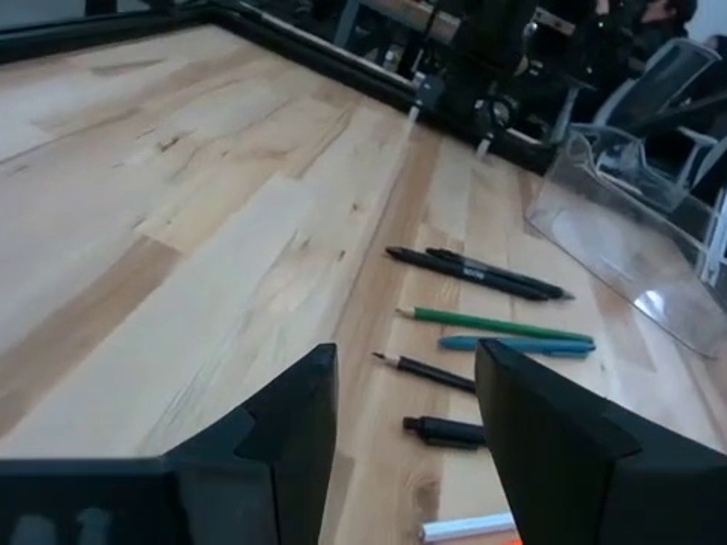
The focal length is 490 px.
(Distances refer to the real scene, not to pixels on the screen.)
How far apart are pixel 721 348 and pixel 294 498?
1.693ft

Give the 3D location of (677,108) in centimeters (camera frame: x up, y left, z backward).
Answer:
(21.6, -41.3, -64.6)

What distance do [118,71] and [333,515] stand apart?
441 mm

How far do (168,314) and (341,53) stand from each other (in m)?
0.612

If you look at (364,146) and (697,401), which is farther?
(364,146)

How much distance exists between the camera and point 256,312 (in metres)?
0.283

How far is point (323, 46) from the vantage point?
75.3 centimetres

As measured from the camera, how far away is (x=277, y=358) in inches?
10.34

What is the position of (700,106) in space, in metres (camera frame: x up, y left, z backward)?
(0.213, -0.433, -0.631)

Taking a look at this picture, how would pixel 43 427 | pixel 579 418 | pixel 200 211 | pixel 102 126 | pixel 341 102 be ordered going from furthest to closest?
1. pixel 341 102
2. pixel 102 126
3. pixel 200 211
4. pixel 43 427
5. pixel 579 418

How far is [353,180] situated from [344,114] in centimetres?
17.2

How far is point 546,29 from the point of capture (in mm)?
479

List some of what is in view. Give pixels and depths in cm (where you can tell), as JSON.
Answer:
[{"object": "green pencil", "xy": [496, 324], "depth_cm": 35.9}, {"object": "teal-blue pen", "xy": [521, 347]}]

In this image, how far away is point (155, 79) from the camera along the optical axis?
0.475 metres

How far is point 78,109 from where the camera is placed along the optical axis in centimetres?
37.9

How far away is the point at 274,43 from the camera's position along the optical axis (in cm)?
69.3

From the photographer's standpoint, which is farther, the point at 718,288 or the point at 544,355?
the point at 718,288

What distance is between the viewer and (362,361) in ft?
0.934
